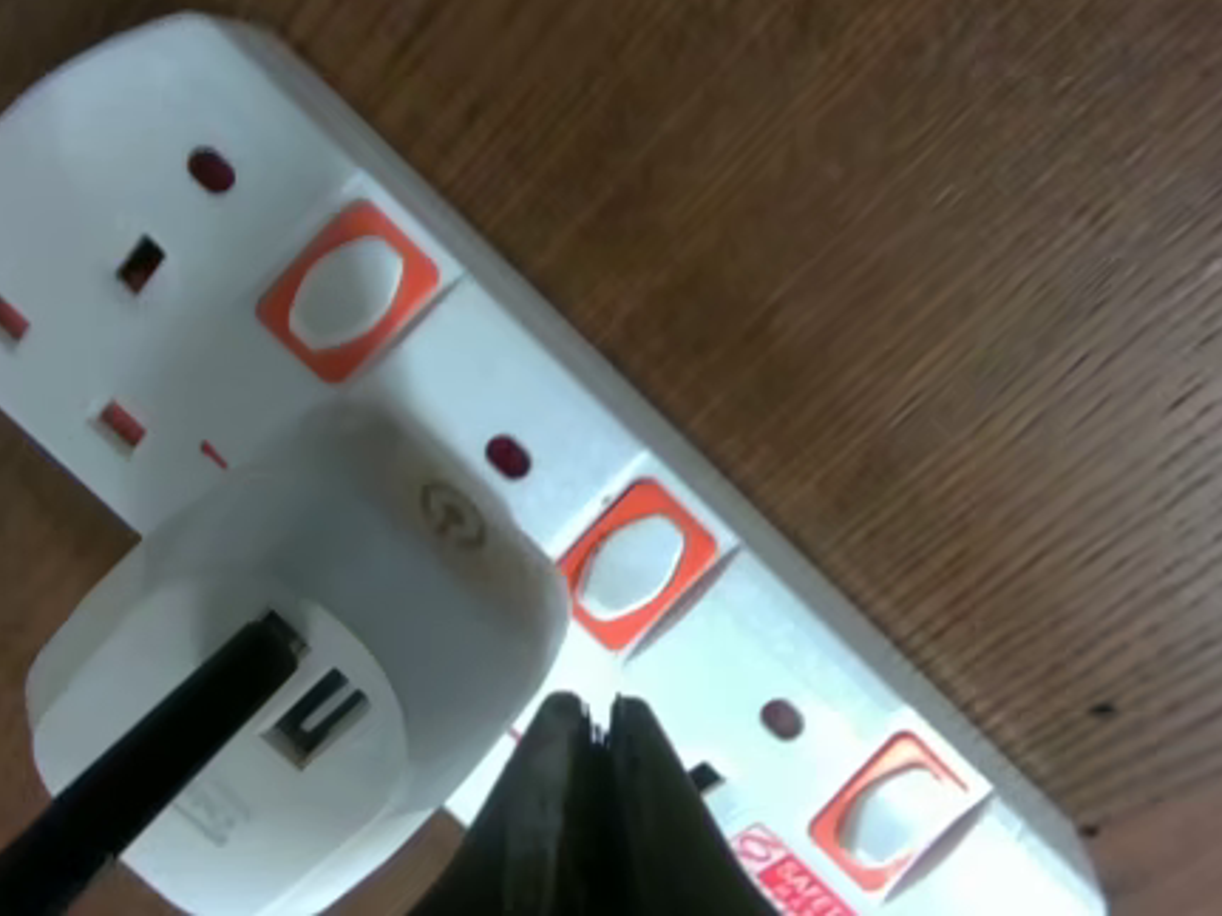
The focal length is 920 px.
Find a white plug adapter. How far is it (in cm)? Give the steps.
Pixel: (350, 537)
Edges: (155, 527), (436, 808)
Size in pixels = √((436 - 155)² + (808 - 527)²) = 397 px
True size ≈ 4.7 cm
Distance = focal length · true size / size in pixels = 920 · 4.7 / 397 = 10.9 cm
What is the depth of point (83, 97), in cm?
12.4
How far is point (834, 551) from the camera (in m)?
0.154
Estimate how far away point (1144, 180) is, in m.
0.132
